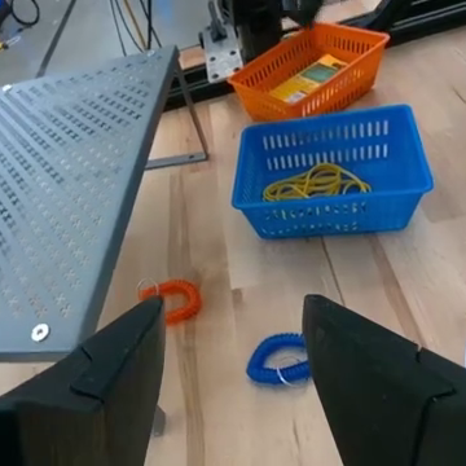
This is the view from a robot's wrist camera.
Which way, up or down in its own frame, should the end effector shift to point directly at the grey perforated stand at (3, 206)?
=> Down.
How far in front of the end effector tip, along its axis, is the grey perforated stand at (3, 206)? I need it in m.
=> 0.196 m.
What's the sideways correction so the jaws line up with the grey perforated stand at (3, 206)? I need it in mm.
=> Left: 153 mm.
